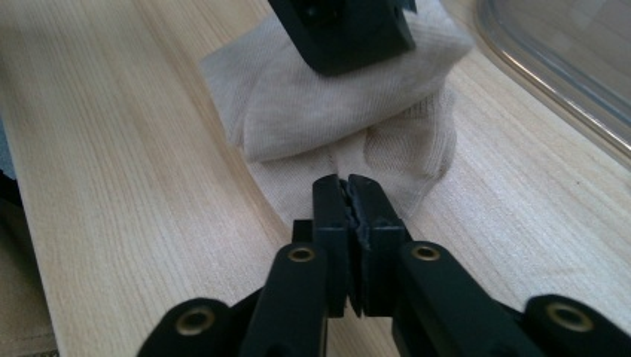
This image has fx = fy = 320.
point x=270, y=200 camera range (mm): 108
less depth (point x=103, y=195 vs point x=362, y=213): point x=362, y=213
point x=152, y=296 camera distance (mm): 115
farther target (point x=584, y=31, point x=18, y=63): point x=18, y=63
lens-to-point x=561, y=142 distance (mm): 116
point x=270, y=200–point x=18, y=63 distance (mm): 171
